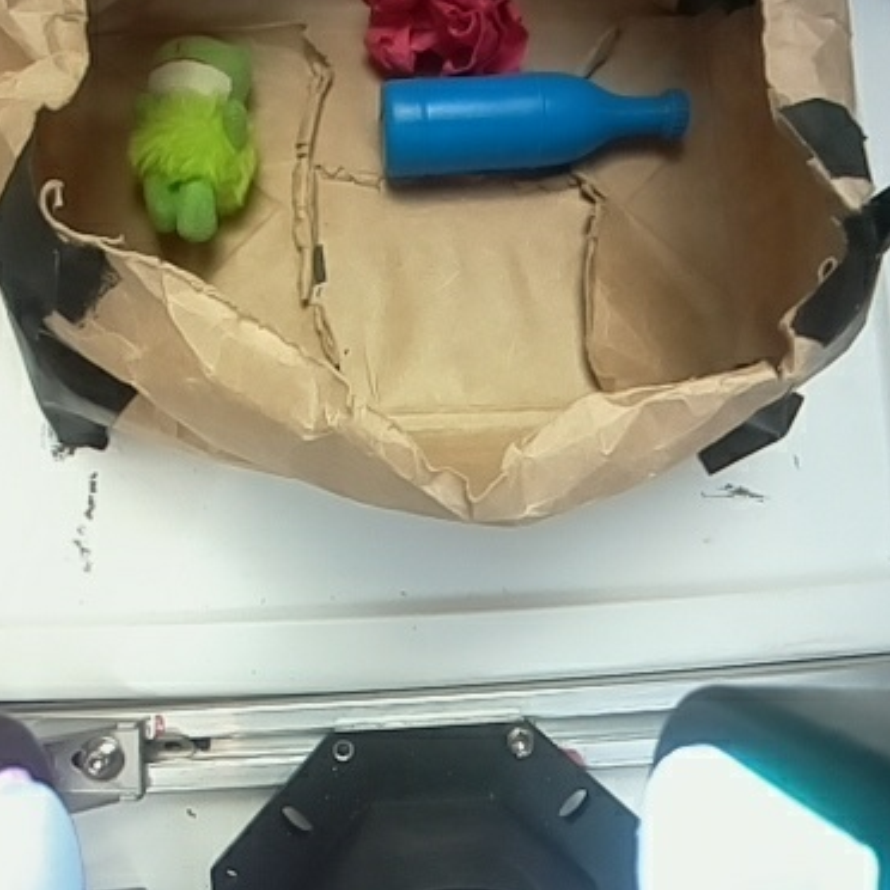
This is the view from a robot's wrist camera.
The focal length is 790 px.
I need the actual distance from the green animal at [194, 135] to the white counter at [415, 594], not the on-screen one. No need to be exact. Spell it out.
eighteen centimetres
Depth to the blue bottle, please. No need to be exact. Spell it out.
twenty-seven centimetres
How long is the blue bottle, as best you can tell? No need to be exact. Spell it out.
eleven centimetres
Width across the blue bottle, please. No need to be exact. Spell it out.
three centimetres
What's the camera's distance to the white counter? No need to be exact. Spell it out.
twenty-nine centimetres
